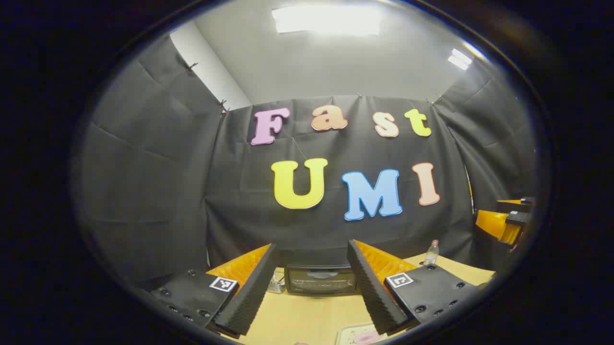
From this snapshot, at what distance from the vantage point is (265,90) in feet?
8.37

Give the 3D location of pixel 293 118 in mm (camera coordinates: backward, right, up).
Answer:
(-1141, -111, 512)

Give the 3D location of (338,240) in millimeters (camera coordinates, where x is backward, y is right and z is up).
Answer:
(-797, 178, -424)

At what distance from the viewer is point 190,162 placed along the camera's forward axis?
0.85 metres

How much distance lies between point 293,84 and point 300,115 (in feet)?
6.17

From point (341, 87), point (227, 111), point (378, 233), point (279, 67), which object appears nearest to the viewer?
point (378, 233)

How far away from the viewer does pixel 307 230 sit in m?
0.84

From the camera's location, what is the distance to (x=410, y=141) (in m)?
0.91

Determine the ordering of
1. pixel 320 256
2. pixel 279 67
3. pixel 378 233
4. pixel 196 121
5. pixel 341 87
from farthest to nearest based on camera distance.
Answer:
1. pixel 341 87
2. pixel 279 67
3. pixel 196 121
4. pixel 378 233
5. pixel 320 256

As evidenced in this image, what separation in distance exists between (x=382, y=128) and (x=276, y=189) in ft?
2.93

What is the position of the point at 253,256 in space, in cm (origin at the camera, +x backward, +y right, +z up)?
(-11.8, -5.0, -8.6)

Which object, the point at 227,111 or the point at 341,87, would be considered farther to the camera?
the point at 341,87

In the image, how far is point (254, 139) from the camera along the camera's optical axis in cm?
111.5

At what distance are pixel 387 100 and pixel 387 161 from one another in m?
0.70

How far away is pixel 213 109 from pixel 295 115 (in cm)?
82.0

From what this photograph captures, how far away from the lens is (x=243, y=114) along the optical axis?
1.24 meters

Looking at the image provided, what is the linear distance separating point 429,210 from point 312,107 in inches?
48.69

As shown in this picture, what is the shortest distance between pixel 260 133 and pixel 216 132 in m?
0.46

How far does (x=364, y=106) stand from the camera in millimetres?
1081

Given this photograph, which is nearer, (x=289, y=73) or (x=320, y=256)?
(x=320, y=256)

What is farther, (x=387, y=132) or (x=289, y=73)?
(x=289, y=73)

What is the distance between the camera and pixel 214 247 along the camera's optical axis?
2.841 feet

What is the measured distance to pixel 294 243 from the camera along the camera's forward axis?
32.61 inches
